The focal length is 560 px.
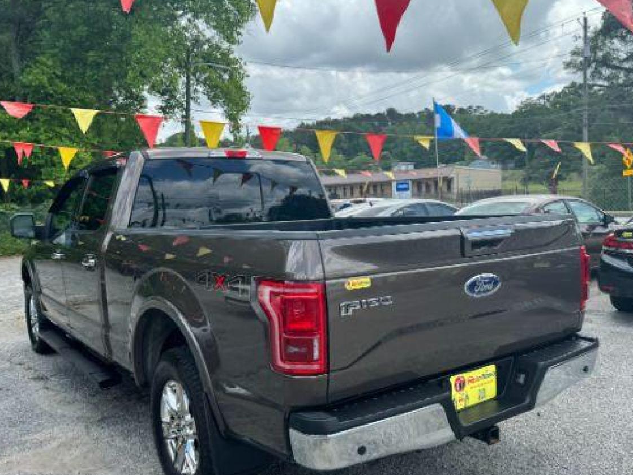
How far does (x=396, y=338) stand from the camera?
7.66 feet

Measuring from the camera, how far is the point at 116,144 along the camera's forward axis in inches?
952

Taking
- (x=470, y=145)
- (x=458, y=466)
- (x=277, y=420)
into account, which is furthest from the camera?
(x=470, y=145)

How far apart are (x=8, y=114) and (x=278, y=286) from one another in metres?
20.8

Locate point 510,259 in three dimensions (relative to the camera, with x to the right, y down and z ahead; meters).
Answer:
(0.96, 0.11, 2.76)

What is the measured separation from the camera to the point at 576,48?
46.6 meters

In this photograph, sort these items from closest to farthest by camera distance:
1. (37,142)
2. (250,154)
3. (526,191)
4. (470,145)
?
(250,154), (470,145), (37,142), (526,191)

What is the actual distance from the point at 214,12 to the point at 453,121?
460 inches

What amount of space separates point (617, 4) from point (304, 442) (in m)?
6.65

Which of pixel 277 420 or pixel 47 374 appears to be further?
pixel 47 374

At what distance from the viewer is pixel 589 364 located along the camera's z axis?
305 centimetres

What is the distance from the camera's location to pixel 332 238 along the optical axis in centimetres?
218

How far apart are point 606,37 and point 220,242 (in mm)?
52537

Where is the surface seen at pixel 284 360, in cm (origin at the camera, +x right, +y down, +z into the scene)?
(-12, 48, 215)

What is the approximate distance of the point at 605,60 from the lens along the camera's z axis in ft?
154

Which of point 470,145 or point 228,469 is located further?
point 470,145

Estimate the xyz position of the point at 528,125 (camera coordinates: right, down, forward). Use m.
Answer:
(23.78, -12.46, 63.47)

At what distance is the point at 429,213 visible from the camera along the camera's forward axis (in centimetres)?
1245

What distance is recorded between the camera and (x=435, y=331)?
8.06ft

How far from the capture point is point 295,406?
2.16 m

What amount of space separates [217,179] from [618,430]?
124 inches

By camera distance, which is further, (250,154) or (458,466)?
(250,154)

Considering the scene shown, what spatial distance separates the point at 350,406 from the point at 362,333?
31cm
